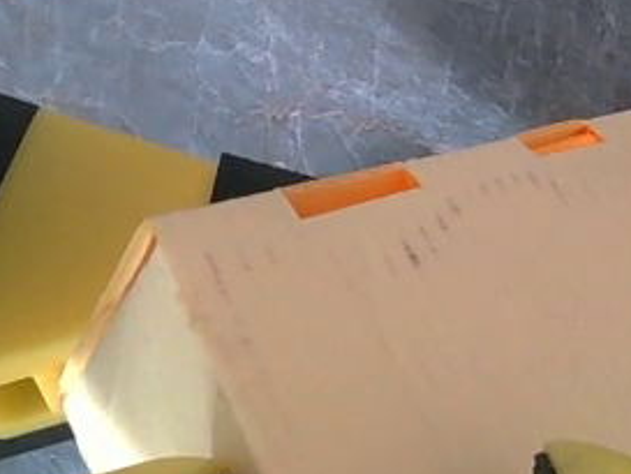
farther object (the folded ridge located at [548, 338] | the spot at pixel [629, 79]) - the spot at pixel [629, 79]
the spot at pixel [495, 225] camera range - 121 millimeters
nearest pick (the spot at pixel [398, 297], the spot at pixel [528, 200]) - the spot at pixel [398, 297]
